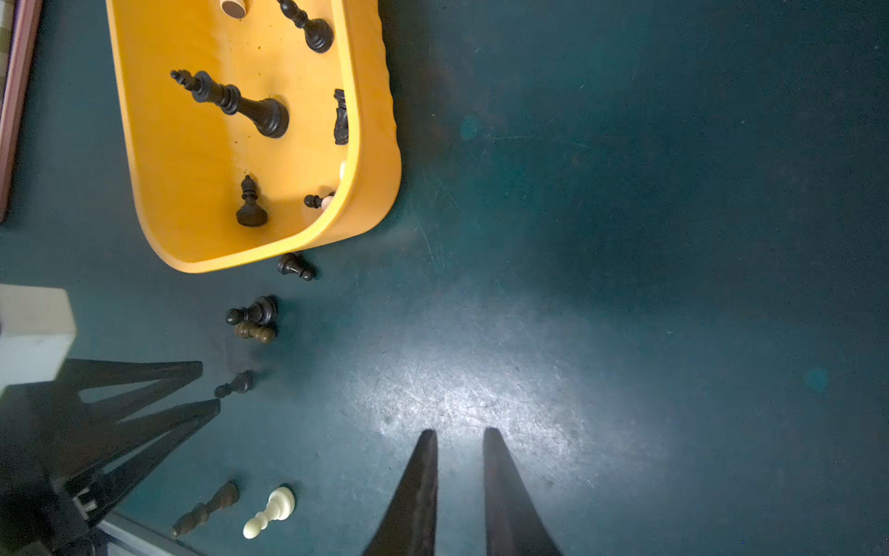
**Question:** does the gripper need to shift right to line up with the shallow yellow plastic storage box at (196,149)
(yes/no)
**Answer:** No.

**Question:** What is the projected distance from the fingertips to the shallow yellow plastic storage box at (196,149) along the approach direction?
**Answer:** 17.2 centimetres.

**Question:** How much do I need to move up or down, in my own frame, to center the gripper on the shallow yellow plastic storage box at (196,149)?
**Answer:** Up by 6.3 centimetres.

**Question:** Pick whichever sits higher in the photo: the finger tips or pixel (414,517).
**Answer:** The finger tips.

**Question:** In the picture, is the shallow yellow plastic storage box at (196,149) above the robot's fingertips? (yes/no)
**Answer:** Yes.

